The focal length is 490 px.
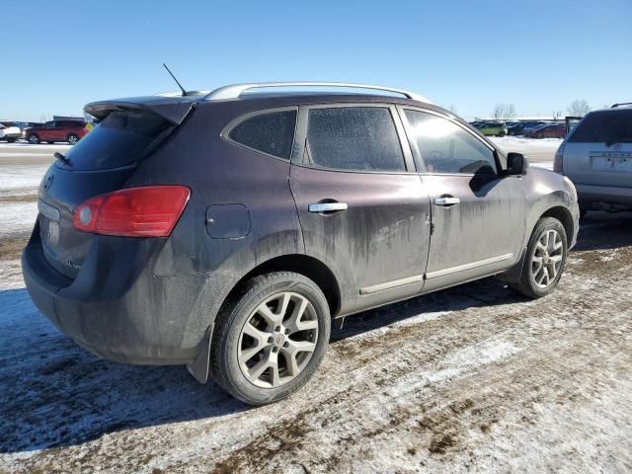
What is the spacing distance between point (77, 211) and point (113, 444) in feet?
3.86

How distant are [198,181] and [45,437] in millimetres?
1512

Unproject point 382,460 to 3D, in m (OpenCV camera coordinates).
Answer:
(0.31, 1.06, 2.31)

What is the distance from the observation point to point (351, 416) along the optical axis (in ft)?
8.73

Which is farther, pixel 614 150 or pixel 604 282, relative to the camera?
pixel 614 150

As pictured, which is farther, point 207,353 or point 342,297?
point 342,297

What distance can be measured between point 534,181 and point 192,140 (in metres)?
3.04

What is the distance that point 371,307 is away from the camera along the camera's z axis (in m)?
3.29

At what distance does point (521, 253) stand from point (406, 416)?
2138 millimetres

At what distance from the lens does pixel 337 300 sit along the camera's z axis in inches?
121

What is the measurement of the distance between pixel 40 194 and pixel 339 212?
1.90m

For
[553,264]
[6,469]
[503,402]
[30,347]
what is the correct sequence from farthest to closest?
[553,264]
[30,347]
[503,402]
[6,469]

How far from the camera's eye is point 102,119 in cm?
312

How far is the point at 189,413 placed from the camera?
2.72 meters

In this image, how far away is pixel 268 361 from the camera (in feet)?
9.00

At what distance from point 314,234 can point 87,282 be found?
3.94 ft

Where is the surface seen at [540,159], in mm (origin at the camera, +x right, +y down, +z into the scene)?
(9543, -3293, 20812)

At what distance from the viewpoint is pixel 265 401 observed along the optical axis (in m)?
2.76

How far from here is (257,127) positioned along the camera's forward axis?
2.76m

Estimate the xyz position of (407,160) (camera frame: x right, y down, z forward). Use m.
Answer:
(0.63, -0.53, 3.38)

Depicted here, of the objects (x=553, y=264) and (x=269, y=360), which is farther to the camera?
(x=553, y=264)

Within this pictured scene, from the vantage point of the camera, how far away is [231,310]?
257 cm

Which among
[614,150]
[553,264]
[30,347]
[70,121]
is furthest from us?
[70,121]
